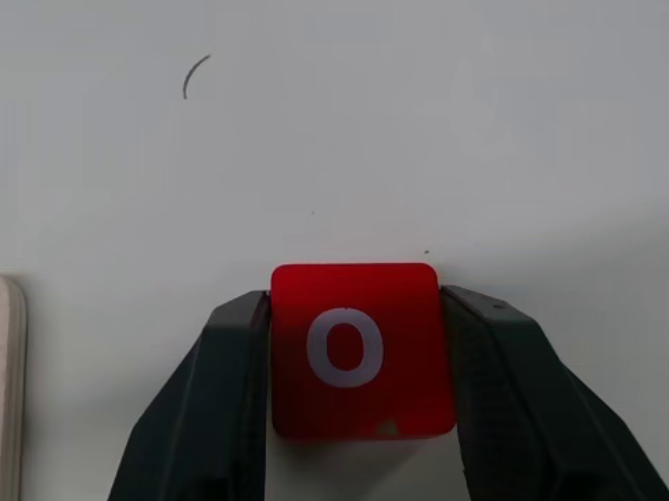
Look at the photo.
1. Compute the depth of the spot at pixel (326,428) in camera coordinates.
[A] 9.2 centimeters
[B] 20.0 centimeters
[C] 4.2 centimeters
A
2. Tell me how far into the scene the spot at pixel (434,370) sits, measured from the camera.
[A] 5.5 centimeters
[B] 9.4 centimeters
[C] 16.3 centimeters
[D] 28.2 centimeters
B
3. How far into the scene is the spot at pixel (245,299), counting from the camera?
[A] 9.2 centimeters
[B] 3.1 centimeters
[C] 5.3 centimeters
A
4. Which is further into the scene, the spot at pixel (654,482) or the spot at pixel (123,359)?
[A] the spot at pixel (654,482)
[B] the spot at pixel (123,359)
B
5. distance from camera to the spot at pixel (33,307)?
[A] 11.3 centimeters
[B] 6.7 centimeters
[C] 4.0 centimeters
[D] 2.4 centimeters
A
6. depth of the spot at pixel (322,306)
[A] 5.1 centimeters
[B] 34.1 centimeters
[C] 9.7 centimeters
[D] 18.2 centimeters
C
